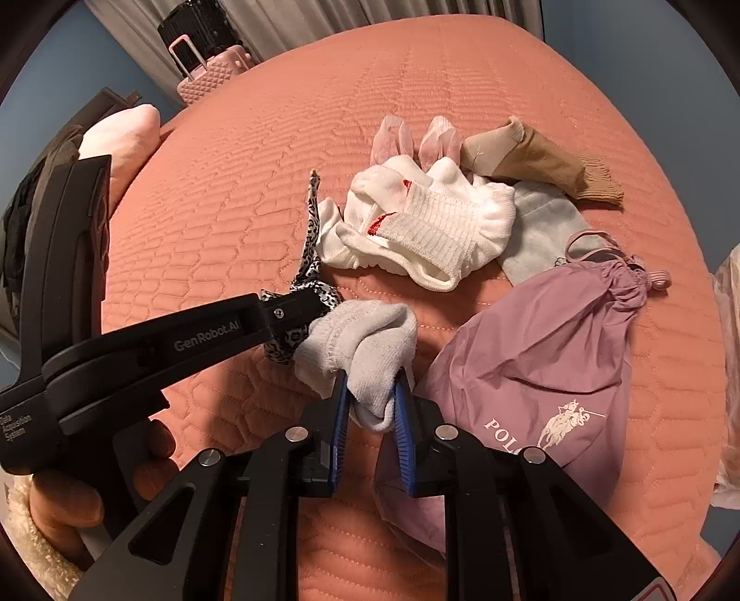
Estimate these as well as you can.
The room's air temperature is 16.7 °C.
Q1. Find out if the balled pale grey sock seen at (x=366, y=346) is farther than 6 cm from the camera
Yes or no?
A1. yes

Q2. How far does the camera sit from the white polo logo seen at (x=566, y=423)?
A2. about 9.7 cm

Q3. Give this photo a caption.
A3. A gripper sorts through socks beside a mauve drawstring bag on a quilted bed.

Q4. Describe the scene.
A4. A black gripper with blue-lined jaws holds a bunched pale sock above a quilted, salmon-coloured bed. White and tan socks and a mauve drawstring bag lie nearby, and a second black gripper device reaches in from the left. Suitcases and grey curtains are at the far end of the room, between blue walls.

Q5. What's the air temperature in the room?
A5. 16.7 °C

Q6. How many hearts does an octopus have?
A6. An octopus has three hearts.

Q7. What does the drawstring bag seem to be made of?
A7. Thin synthetic fabric

